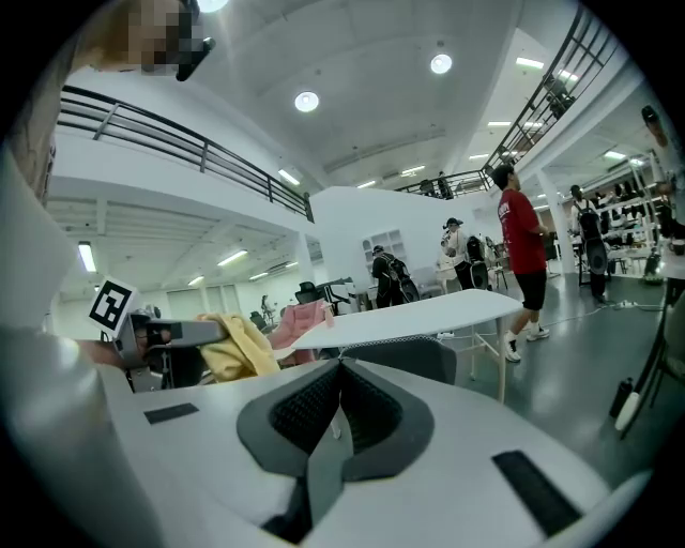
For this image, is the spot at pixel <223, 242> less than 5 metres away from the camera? yes
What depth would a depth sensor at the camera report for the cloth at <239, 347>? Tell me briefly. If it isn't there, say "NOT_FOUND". Approximately 0.21 metres.
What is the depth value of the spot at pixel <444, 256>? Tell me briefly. Roughly 3.42 metres.
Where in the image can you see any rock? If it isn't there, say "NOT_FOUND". NOT_FOUND
